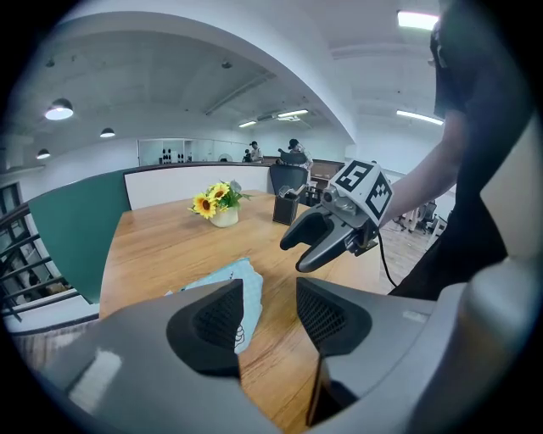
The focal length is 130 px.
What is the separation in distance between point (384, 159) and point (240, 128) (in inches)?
228.56

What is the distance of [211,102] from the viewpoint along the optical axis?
11.085ft

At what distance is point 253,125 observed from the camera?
501.7cm

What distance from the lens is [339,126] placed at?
2.57m

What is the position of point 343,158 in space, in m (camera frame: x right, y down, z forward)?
(2.472, -1.999, 3.897)

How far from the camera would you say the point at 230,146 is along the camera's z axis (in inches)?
205.78

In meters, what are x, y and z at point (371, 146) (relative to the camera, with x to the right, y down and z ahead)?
(3.116, -2.209, 3.132)

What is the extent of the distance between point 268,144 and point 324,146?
7.822 ft

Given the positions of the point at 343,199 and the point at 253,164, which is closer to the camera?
the point at 343,199

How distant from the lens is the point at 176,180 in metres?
0.65

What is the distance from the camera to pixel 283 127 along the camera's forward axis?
4.59 m

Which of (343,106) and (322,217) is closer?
(322,217)

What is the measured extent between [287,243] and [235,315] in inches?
6.47

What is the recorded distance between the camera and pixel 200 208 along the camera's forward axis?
0.43 m

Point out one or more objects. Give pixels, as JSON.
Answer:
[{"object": "pouch", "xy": [249, 283]}]

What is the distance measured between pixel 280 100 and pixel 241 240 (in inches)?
176.62

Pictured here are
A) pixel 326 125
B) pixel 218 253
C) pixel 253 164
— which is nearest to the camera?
pixel 218 253

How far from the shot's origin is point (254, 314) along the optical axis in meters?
0.18
